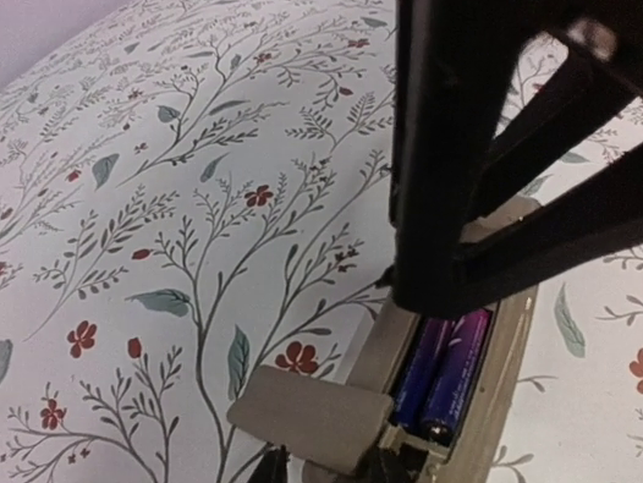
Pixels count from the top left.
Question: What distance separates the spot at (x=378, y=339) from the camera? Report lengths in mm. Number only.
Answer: 121

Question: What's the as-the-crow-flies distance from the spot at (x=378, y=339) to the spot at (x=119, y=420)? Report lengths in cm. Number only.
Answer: 9.9

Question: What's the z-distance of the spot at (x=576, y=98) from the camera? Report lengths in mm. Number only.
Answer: 77

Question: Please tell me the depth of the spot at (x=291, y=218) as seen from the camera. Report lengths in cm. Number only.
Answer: 18.6

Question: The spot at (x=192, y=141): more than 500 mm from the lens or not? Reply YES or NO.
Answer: NO

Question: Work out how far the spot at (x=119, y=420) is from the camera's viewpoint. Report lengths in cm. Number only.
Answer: 13.1

